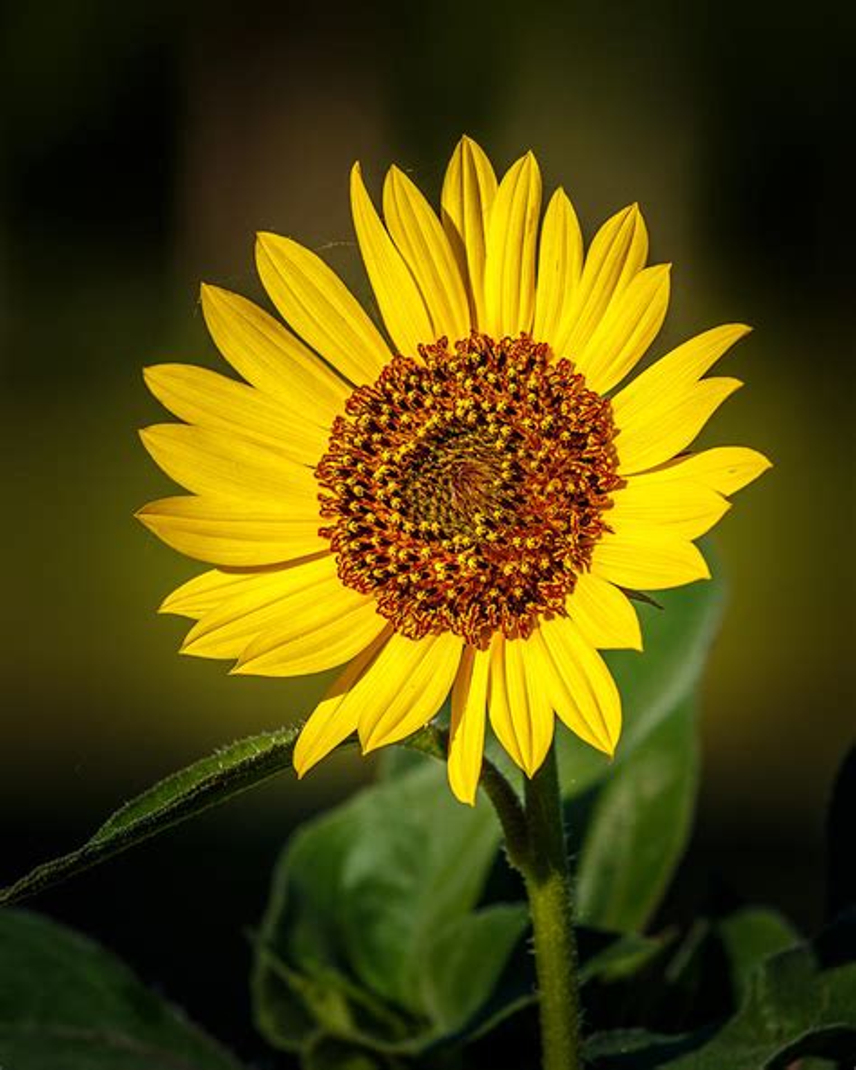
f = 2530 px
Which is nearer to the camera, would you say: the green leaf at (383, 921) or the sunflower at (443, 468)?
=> the sunflower
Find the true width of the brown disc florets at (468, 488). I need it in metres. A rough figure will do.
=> 0.04 m
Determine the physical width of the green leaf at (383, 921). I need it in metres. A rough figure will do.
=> 0.05 m
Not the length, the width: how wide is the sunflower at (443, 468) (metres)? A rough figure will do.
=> 0.08 m
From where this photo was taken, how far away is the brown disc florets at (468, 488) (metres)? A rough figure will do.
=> 0.34 m
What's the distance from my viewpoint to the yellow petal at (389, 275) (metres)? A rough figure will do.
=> 0.33 m
